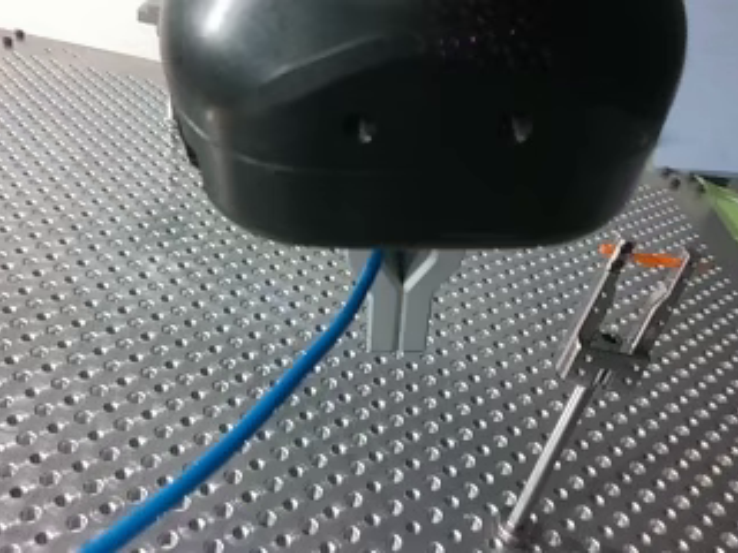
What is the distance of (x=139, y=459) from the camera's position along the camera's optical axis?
33.4 centimetres

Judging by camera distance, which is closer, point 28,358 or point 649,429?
point 28,358

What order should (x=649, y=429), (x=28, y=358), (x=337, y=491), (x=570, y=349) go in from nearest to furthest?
(x=570, y=349)
(x=337, y=491)
(x=28, y=358)
(x=649, y=429)

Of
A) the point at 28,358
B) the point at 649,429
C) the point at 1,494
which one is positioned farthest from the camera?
the point at 649,429

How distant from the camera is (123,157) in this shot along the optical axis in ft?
1.930

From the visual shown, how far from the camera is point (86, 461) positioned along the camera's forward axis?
1.073ft

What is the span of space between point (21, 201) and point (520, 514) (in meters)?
0.399

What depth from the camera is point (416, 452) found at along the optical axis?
0.375 m

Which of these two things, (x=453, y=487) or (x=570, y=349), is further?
(x=453, y=487)

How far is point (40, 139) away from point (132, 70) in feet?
0.671

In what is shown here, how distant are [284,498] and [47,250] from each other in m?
0.248

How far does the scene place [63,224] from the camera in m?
0.487

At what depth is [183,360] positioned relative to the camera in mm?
397

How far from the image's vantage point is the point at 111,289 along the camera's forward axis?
43.9cm

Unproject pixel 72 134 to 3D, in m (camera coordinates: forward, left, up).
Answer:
(0.604, 0.256, 0.123)

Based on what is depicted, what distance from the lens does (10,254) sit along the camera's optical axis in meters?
0.446

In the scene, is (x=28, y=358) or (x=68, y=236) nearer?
(x=28, y=358)

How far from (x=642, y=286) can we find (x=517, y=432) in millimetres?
238

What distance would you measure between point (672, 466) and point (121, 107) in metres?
0.559

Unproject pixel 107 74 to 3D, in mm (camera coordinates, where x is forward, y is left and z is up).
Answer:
(734, 274, 211)

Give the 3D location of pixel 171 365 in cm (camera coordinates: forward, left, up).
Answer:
(39.6, 11.3, -5.1)

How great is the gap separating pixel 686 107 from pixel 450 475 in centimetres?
75.3

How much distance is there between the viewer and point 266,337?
430 millimetres
